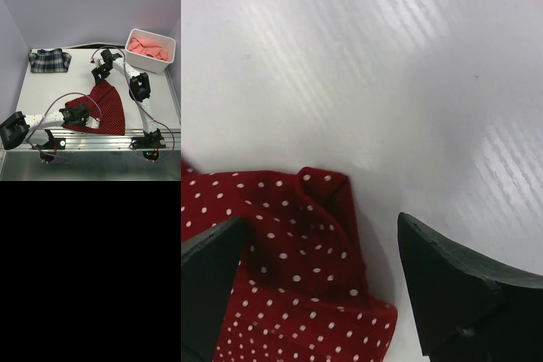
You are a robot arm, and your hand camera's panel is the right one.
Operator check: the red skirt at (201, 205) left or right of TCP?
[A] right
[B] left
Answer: B
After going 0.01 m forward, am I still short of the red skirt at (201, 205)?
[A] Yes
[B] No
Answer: A
